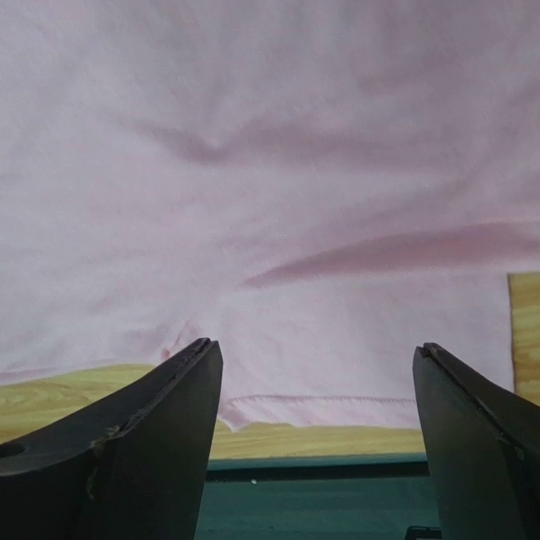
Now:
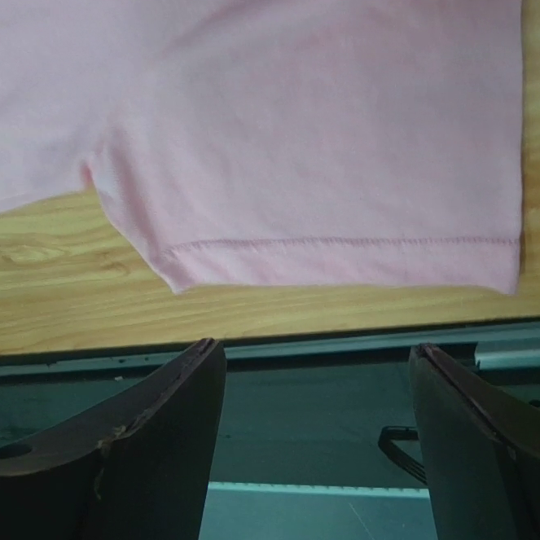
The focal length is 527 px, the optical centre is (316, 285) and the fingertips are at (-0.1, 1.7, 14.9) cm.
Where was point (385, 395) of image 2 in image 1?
[408, 500]
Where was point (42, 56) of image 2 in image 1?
[135, 280]
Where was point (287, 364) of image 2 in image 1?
[323, 475]
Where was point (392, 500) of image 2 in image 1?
out of view
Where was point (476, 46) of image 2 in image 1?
[474, 288]
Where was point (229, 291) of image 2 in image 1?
[277, 428]
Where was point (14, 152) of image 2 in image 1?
[102, 333]
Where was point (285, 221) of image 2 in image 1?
[326, 385]
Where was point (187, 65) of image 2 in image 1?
[252, 292]
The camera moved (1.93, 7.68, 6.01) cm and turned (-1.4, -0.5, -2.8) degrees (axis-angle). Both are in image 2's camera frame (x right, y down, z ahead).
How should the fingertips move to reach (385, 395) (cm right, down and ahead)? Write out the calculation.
In image 1: (408, 500)
Lens distortion: small
With the camera's turn undone = (408, 500) rotated by (1.4, 0.5, 2.8) degrees = (402, 490)
Parallax in y = 490 - 395 = 95 px
Pixels from centre = 490 - 285 = 205 px
Depth = (focal length * move down - pixels from centre * move ahead) / parallax = (527 * 7.68 - 205 * 6.01) / 95 = (4047.36 - 1232.05) / 95 = 2815.31 / 95 = 29.6 cm
Right of the camera = (x - centre x) * depth / focal length = (385 - 316) * 29.6 / 527 = 3.9 cm
Down from the camera = (y - centre y) * depth / focal length = (395 - 285) * 29.6 / 527 = 6.2 cm
Offset = (right, down, depth) - fingertips = (3.9, 6.2, 29.6) - (-0.1, 1.7, 14.9) = (4.0, 4.5, 14.7) cm
Between the fingers? no
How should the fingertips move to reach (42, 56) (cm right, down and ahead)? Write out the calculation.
In image 1: (135, 280)
Lens distortion: small
With the camera's turn undone = (135, 280) rotated by (1.4, 0.5, 2.8) degrees = (141, 258)
Parallax in y = 258 - 56 = 202 px
Pixels from centre = 258 - 285 = -27 px
Depth = (focal length * move down - pixels from centre * move ahead) / parallax = (527 * 7.68 - (-27) * 6.01) / 202 = (4047.36 - (-162.27)) / 202 = 4209.63 / 202 = 20.8 cm
Right of the camera ~ -11.0 cm
Down from the camera ~ -9.2 cm
Offset = (right, down, depth) - fingertips = (-11.0, -9.2, 20.8) - (-0.1, 1.7, 14.9) = (-10.9, -10.9, 5.9) cm
Between the fingers? no
